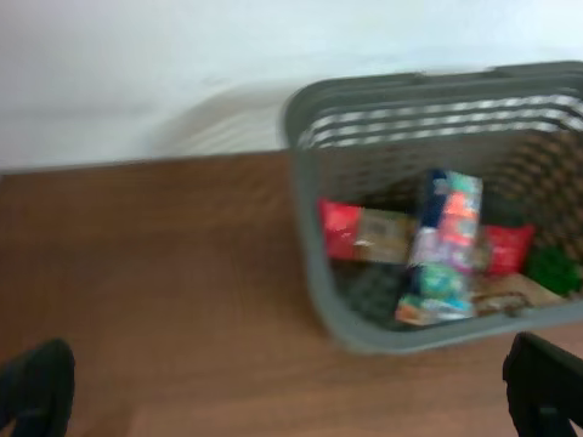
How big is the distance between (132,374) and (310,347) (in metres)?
0.250

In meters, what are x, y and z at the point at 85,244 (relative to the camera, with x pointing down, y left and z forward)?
(0.042, 0.334, 0.653)

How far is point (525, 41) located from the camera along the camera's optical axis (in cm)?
58.6

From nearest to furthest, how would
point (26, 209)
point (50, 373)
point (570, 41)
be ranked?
point (50, 373)
point (570, 41)
point (26, 209)

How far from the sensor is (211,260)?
25.26 inches

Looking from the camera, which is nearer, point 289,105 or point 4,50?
point 289,105

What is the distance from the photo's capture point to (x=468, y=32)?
0.561 meters

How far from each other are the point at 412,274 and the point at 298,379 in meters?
0.226

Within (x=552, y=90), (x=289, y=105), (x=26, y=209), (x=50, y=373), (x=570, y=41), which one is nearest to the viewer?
(x=50, y=373)

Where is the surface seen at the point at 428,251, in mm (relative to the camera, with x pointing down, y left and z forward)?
(40, -162, 462)

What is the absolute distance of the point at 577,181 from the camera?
528mm

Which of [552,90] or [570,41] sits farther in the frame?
[570,41]

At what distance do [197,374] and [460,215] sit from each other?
42.0 cm

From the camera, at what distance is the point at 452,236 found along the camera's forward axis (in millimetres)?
480

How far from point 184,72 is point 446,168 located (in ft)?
1.376

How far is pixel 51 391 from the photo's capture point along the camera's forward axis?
8.8cm

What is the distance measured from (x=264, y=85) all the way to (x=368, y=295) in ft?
1.177

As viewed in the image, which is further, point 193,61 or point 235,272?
point 235,272

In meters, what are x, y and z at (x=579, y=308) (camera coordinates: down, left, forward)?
(0.078, -0.248, 0.325)

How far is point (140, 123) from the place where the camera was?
0.656 meters

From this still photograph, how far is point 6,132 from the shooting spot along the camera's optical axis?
64.5 cm

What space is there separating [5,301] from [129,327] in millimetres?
195

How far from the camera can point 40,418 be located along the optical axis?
0.088 meters
